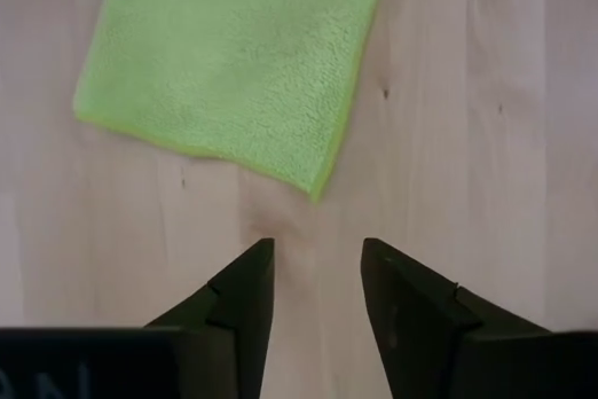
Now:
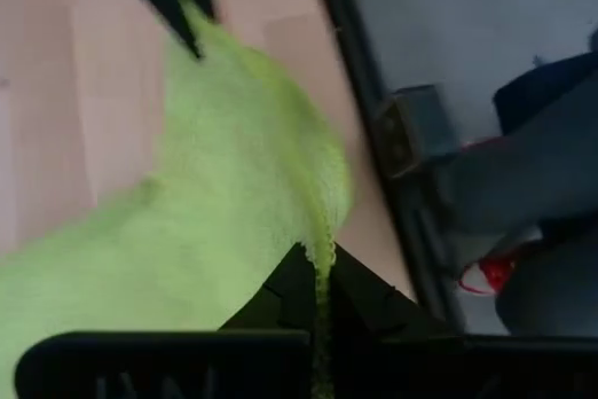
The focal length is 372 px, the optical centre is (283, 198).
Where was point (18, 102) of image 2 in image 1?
out of view
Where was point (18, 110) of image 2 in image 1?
out of view
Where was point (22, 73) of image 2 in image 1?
out of view
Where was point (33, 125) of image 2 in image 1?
out of view
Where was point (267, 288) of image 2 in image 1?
on the gripper
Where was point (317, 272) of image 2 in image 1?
on the gripper
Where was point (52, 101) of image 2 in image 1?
out of view
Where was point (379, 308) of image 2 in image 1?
on the gripper
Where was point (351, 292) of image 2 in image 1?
on the gripper
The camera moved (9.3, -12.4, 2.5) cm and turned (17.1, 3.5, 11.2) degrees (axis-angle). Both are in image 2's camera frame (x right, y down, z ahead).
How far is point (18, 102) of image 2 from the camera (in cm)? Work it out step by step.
Match in image 1: out of view, so can't triangulate
Estimated depth ≈ 25.6 cm
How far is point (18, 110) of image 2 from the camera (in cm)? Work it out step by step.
Match in image 1: out of view, so can't triangulate
Estimated depth ≈ 25.5 cm
